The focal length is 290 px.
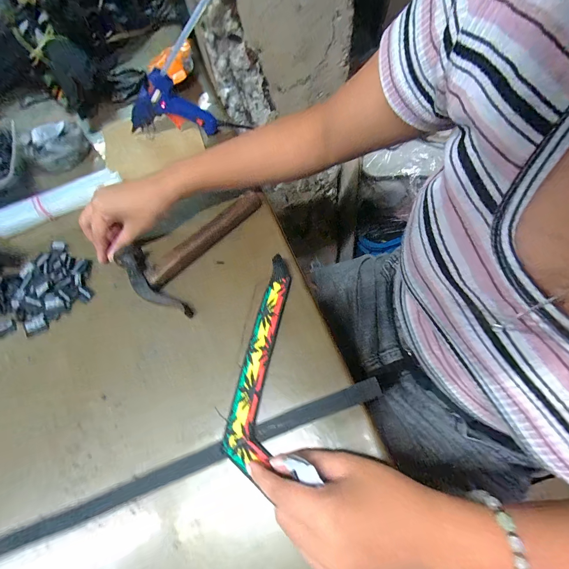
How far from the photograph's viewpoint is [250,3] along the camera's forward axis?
0.359m

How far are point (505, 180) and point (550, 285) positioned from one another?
0.063 metres

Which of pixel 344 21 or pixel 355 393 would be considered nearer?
pixel 355 393

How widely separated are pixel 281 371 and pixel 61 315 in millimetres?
278

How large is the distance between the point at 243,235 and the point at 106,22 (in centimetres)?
71.8

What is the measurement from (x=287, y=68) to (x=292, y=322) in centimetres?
38.3

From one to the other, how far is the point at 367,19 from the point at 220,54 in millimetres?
221

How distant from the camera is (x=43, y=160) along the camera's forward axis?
46.2 cm

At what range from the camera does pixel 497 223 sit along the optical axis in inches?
6.75

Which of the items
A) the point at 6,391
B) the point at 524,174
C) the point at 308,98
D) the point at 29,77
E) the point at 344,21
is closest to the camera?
the point at 524,174

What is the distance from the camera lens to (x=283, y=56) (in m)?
0.414

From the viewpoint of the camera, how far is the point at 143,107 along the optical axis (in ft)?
1.451

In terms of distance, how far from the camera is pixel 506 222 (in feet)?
0.550

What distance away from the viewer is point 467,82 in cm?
18.0

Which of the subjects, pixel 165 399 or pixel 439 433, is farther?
pixel 439 433

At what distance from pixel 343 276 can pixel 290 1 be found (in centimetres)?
37.2

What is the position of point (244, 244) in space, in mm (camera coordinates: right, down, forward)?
(-51, -50, 363)

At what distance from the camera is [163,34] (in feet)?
2.211

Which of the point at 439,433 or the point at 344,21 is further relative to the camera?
the point at 344,21

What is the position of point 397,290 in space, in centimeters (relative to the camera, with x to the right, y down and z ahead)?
(14.1, 0.7, 36.0)

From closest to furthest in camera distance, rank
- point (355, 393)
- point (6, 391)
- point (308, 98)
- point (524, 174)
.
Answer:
point (524, 174) → point (355, 393) → point (6, 391) → point (308, 98)

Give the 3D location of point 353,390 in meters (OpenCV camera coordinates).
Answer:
(0.065, 0.099, 0.270)

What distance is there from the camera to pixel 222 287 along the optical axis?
1.126 ft
